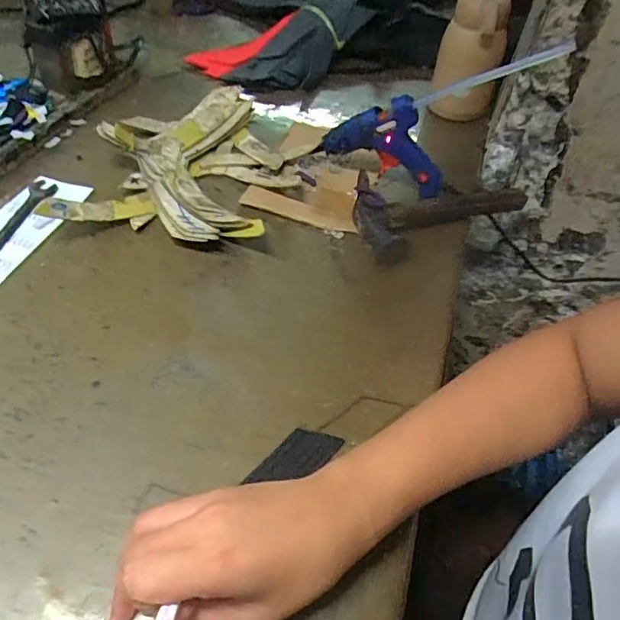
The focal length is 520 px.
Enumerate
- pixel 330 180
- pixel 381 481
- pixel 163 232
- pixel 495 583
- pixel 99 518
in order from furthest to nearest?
1. pixel 330 180
2. pixel 163 232
3. pixel 495 583
4. pixel 99 518
5. pixel 381 481

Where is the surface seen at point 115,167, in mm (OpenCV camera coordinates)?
(-203, -149, 543)

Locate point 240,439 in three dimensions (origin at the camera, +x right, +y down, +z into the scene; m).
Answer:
(-0.047, 0.089, 0.356)

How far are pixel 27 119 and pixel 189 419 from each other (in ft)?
1.324

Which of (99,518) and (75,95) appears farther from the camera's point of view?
(75,95)

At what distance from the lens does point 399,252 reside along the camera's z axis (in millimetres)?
490

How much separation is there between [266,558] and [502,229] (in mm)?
479

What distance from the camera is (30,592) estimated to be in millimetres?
286

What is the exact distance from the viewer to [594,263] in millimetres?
582

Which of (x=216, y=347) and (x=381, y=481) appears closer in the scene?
(x=381, y=481)

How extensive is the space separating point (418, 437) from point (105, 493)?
0.197 meters

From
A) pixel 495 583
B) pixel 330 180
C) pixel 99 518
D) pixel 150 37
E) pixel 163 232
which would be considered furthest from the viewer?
pixel 150 37

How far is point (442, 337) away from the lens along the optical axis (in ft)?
1.418

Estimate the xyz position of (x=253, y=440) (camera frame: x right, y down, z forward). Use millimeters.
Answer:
(-38, 89, 356)

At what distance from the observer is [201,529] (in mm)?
250

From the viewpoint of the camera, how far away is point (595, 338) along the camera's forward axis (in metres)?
0.336

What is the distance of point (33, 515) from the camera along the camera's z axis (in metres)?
0.313

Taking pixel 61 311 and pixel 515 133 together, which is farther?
pixel 515 133

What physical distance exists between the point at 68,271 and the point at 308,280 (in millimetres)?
204

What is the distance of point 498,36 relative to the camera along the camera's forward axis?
61.4cm

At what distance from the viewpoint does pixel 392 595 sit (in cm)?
30.0

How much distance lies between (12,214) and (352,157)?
33.8cm

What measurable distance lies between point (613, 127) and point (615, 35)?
8.1 cm
